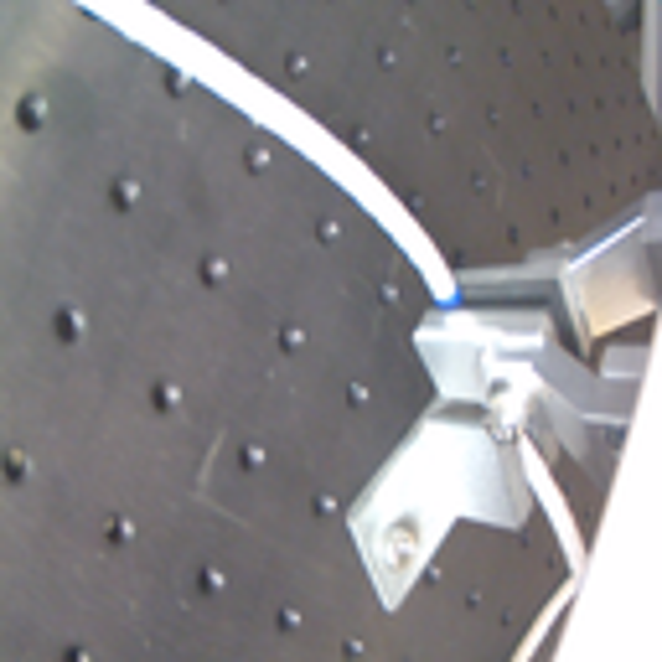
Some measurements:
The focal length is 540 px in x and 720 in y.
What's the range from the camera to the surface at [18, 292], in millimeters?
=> Roughly 100 millimeters
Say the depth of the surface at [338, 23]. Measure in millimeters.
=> Roughly 152 millimeters
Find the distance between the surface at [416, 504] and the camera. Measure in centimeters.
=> Roughly 16.2 centimeters
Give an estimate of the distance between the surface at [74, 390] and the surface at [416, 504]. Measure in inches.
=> Roughly 4.0 inches
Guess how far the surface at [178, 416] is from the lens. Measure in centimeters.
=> Roughly 12.1 centimeters
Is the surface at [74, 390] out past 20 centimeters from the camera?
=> No
